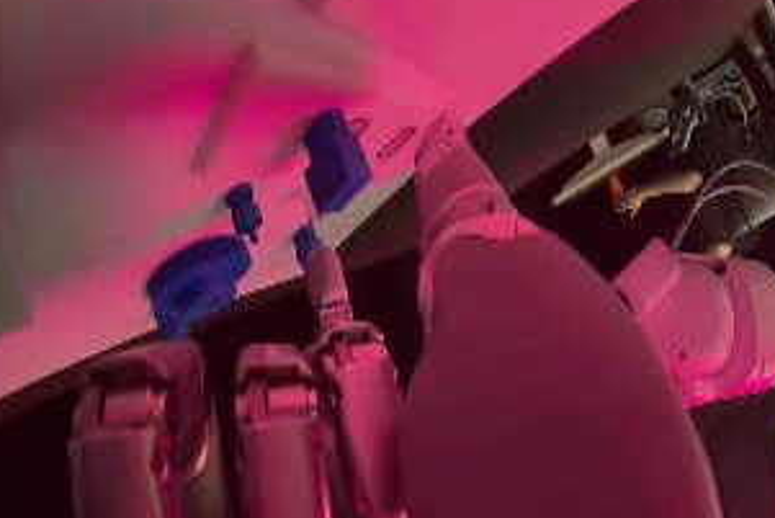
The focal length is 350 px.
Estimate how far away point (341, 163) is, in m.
0.110
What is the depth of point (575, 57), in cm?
19.6
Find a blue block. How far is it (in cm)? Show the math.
Position in the image: (336, 155)
Edges: (316, 117), (349, 204)
Size in the image = √((349 - 316)² + (204 - 117)²) = 93 px
True size ≈ 3.2 cm
Distance from the camera = focal length · true size / size in the image = 350 · 3.2 / 93 = 12.0 cm
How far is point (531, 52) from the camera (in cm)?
15.8
